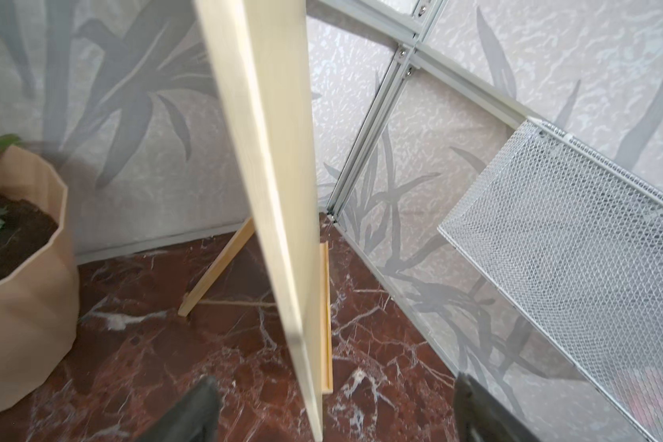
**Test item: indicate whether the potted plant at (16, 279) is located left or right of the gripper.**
left

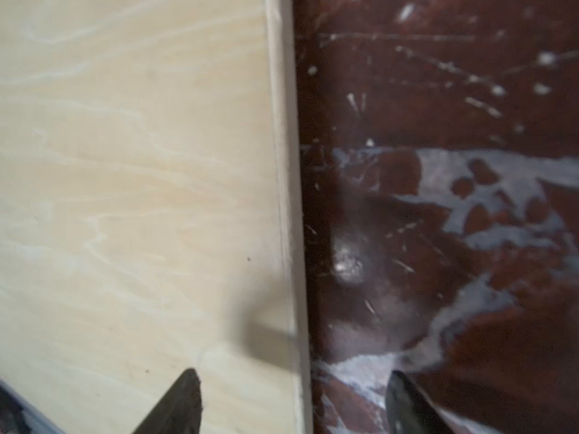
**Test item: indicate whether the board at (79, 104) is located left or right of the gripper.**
left

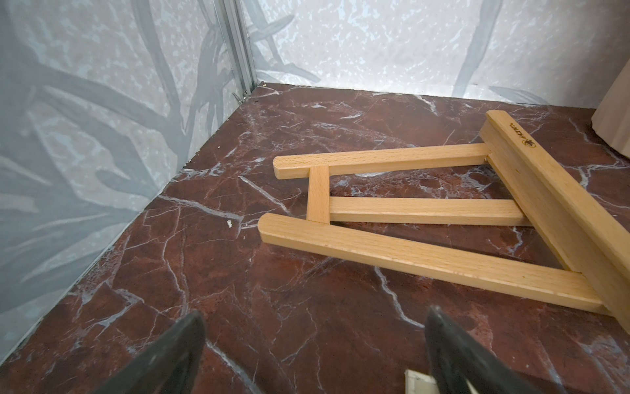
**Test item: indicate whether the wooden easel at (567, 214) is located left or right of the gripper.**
right

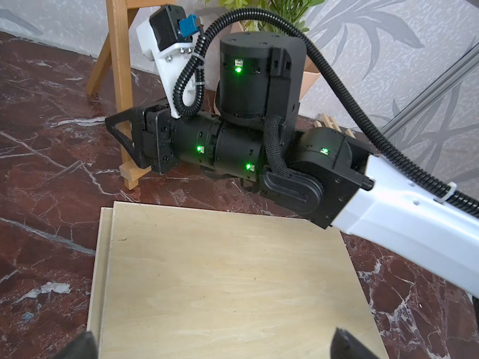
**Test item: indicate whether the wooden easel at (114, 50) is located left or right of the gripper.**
left

